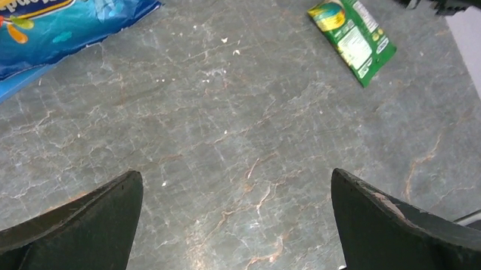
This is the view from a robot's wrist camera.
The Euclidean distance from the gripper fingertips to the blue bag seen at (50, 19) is 30.3 centimeters.
